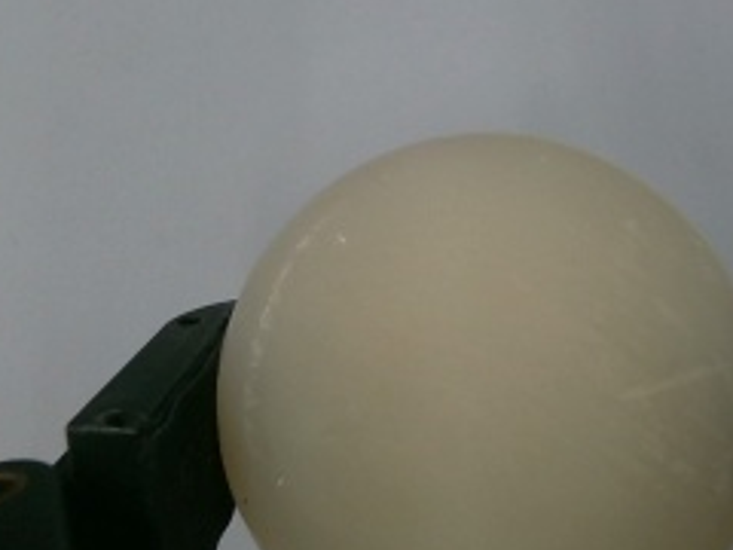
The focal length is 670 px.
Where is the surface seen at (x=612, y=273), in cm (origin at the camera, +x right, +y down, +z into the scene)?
(2.5, 0.0, 6.6)

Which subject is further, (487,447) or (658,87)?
(658,87)

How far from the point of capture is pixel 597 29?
125 millimetres

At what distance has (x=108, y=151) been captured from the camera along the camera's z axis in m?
0.130

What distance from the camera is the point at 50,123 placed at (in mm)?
132

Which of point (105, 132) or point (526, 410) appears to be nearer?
point (526, 410)

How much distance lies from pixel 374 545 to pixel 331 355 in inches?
0.71

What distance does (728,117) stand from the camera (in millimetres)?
119

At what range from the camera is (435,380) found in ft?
0.203

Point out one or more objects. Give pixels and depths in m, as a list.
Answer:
- cream-white oval soap bar (493, 392): 0.061 m

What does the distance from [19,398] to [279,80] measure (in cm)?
7.5

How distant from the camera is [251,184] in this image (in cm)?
12.5

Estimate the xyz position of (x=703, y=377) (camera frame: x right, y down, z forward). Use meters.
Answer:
(0.033, 0.010, 0.063)

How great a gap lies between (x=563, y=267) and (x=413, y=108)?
0.068m

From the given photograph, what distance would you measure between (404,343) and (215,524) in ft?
0.105

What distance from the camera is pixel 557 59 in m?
0.125

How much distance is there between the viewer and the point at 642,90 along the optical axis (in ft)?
0.399
